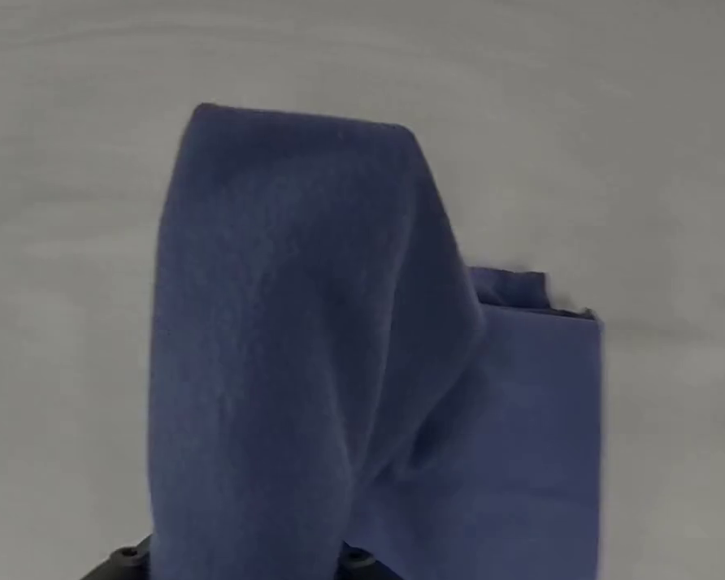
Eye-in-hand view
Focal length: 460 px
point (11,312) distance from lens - 192mm
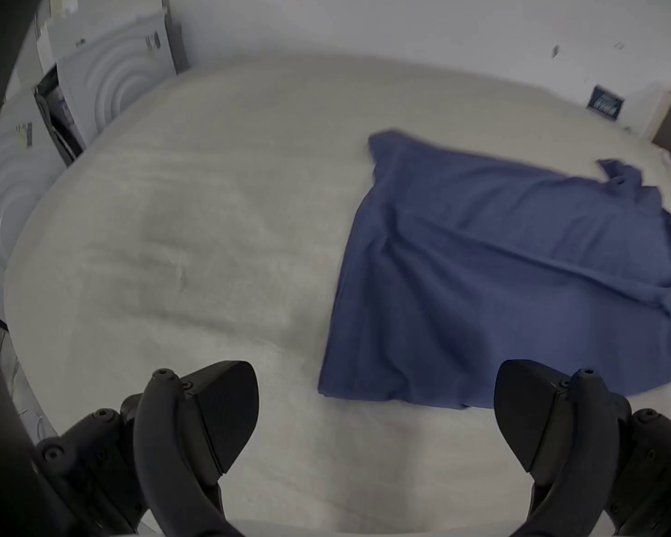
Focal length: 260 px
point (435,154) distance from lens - 313mm
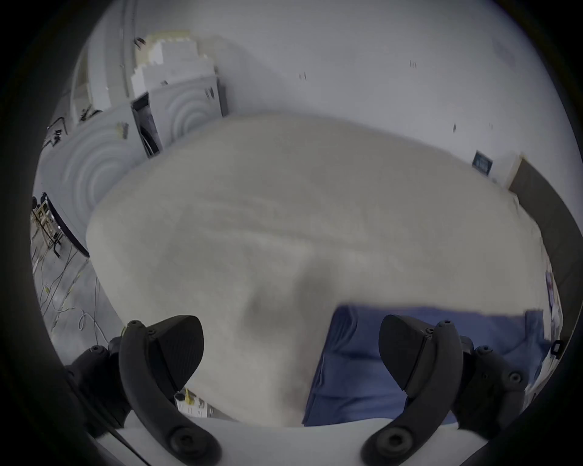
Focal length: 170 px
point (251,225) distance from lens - 283mm
